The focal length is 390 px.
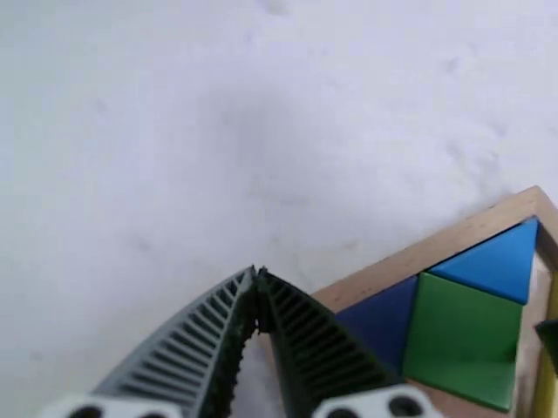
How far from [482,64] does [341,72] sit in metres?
0.071

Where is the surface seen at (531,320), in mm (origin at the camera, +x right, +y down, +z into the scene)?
(94, 42, 147)

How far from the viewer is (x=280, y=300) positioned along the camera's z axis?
0.116 m

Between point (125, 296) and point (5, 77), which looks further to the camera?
point (5, 77)

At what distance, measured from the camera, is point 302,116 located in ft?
0.600

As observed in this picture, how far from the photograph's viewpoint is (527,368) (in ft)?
0.460

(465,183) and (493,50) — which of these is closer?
(465,183)

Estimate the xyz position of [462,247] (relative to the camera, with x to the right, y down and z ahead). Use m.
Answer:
(0.073, 0.015, 0.156)

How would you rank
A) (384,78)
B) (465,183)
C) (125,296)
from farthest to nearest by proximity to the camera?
(384,78) → (465,183) → (125,296)

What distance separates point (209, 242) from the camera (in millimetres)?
158

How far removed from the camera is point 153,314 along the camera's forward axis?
0.481 feet

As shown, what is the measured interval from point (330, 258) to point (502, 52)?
0.467 feet

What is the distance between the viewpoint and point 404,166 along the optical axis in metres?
0.174

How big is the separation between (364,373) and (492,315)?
7.8cm

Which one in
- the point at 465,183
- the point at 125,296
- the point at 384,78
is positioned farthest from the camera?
the point at 384,78

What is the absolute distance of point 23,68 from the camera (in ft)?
0.621

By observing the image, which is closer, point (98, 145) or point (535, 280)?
point (535, 280)

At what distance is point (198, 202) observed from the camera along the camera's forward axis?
0.165 meters

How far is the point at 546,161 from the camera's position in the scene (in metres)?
0.175

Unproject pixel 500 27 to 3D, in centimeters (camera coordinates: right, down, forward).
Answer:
(11.6, -9.5, 20.7)

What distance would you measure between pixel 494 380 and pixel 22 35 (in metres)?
0.256

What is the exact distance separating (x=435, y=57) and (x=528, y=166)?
0.228 ft
